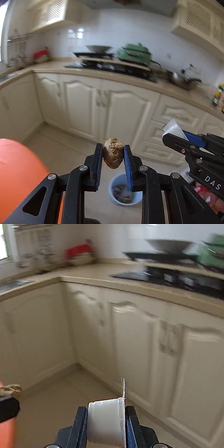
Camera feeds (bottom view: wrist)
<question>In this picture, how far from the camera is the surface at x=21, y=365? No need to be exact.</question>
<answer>1.2 meters</answer>
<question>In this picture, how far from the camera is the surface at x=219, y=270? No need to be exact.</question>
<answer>0.6 meters</answer>
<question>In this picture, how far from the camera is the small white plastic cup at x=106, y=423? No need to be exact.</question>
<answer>0.1 meters</answer>
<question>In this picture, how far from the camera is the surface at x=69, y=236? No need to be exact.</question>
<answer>1.6 meters</answer>
